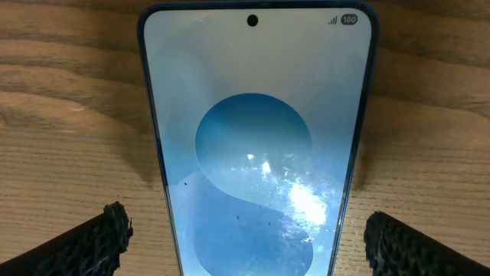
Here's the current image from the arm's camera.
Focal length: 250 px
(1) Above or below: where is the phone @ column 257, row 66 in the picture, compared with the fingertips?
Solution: Above.
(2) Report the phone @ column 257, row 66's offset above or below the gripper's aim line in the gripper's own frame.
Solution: 58 mm up.
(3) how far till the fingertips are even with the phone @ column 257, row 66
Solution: Approx. 12 mm.
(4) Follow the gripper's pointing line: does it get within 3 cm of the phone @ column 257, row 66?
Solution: No.
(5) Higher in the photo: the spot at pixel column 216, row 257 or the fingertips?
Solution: The fingertips.
